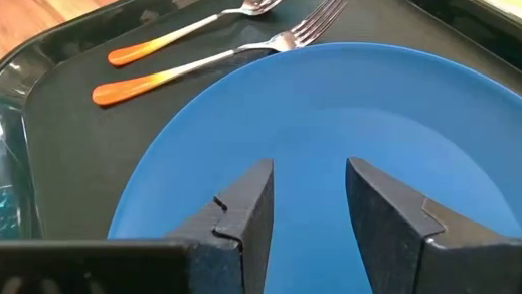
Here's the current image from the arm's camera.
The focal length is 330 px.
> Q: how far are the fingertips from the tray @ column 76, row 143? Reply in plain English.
Straight-line range from the fingertips to the tray @ column 76, row 143: 19.4 centimeters.
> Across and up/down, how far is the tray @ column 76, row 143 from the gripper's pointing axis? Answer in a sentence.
The in-plane displacement from the gripper axis to the tray @ column 76, row 143 amounts to 15.5 centimeters left and 4.3 centimeters down.
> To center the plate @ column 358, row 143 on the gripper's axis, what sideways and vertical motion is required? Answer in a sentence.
The alignment correction needed for the plate @ column 358, row 143 in the gripper frame is 3.7 centimeters right and 3.2 centimeters down.
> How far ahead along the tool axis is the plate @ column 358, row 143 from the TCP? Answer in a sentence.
Only counting the approach direction, the plate @ column 358, row 143 is forward of the fingertip plane by 8.8 centimeters.
